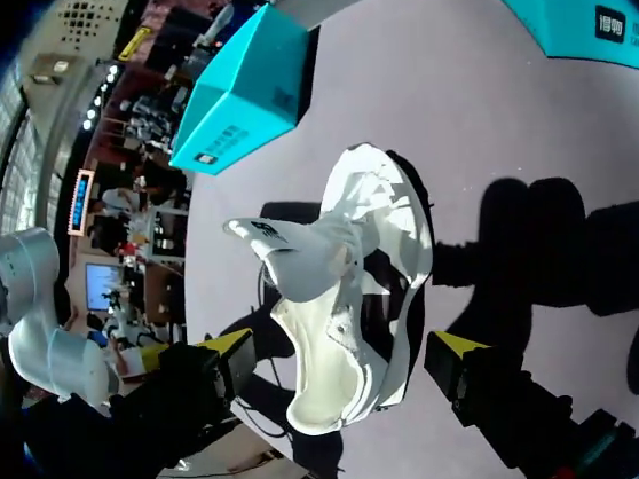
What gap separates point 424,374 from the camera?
209 mm

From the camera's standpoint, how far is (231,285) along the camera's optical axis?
49.6cm

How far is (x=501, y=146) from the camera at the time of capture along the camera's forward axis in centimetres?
17.7

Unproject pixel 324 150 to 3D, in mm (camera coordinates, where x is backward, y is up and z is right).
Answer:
(-342, 132, 6)

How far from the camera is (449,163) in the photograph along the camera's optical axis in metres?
0.22

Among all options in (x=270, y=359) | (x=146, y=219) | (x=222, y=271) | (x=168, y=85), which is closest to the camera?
(x=270, y=359)

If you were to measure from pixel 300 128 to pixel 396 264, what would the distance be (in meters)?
0.30

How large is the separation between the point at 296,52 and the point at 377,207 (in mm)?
423

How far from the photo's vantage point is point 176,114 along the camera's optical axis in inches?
114.18

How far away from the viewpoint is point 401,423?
0.21 metres

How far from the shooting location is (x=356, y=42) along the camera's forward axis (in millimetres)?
324

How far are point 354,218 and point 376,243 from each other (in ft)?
0.09

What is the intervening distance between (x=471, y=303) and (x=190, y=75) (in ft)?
14.47

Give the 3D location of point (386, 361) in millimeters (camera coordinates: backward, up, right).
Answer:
(-187, -107, 57)

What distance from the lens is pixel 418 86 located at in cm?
24.3

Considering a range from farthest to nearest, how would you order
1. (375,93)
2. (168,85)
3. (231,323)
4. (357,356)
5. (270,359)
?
(168,85) → (231,323) → (270,359) → (375,93) → (357,356)

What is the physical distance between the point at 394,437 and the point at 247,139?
547 millimetres

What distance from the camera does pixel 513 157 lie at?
0.551 ft

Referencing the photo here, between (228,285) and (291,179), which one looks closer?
(291,179)

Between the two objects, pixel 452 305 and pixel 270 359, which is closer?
pixel 452 305

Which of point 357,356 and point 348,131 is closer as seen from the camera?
point 357,356

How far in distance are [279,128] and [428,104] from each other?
0.863ft

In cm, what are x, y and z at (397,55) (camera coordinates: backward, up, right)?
(-26.6, 27.3, 10.7)
